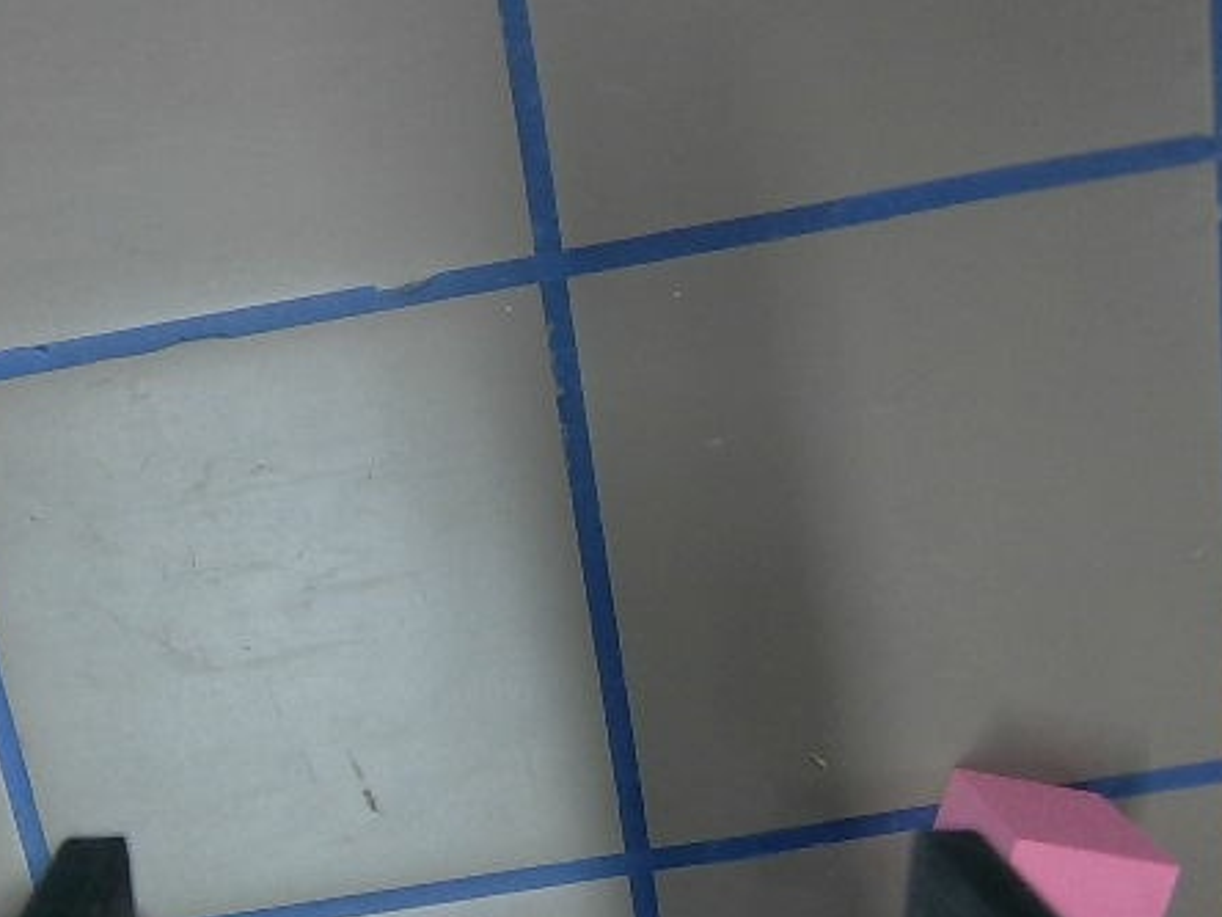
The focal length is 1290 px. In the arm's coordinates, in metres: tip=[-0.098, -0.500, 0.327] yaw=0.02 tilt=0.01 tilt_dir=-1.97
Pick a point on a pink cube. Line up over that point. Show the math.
Pink cube: at (1069, 841)
Where the gripper would land: (482, 454)
Gap right in the picture: about 0.203 m
Gap up in the picture: about -0.132 m
Picture right, in the arm's axes = (cos(yaw), sin(yaw)) = (cos(0.02), sin(0.02)) = (1.000, 0.020)
Picture up, in the arm's axes = (-sin(yaw), cos(yaw)) = (-0.020, 1.000)
Move = gap right * picture right + gap up * picture up = 0.203 * (1.000, 0.020) + (-0.132) * (-0.020, 1.000) = (0.206, -0.128) m
New position = tip + move = (-0.098, -0.500) + (0.206, -0.128) = (0.108, -0.628) m
Distance to move = sqrt(0.206^2 + (-0.128)^2) = 0.243 m
Lined up before the move (within 0.02 m)? 0.243 >= 0.02, so no
